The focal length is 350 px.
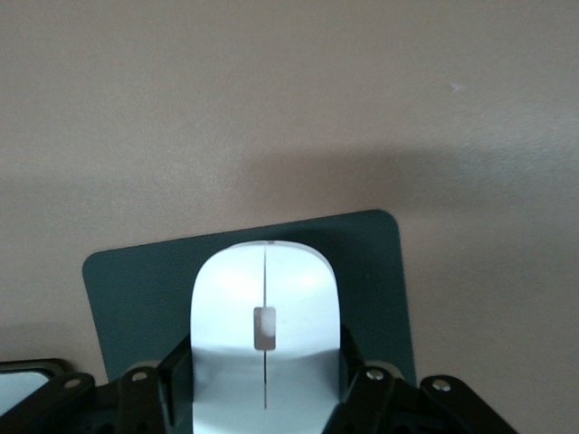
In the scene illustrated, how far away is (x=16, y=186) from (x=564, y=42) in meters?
0.281

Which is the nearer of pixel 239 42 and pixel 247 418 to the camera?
pixel 247 418

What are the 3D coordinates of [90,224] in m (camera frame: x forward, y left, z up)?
(0.183, 0.106, -0.002)

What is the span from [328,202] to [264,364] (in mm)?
85

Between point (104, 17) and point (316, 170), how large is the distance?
12.8 centimetres

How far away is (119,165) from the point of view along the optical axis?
0.585 ft

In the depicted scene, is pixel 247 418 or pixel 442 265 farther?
pixel 442 265

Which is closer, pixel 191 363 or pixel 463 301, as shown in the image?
pixel 191 363

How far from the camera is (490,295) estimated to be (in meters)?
0.180

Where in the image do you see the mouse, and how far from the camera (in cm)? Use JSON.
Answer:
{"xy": [264, 339], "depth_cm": 12.5}

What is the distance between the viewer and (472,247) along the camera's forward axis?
0.581 ft

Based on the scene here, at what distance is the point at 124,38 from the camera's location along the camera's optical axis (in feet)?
0.560

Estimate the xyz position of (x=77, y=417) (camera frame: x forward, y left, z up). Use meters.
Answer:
(0.096, 0.060, -0.054)

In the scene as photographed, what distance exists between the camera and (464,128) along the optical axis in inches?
6.71

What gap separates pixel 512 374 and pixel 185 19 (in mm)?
247

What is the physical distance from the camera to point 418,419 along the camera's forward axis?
103mm

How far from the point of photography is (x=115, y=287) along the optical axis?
0.185 meters

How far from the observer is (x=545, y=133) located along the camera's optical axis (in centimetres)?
16.9
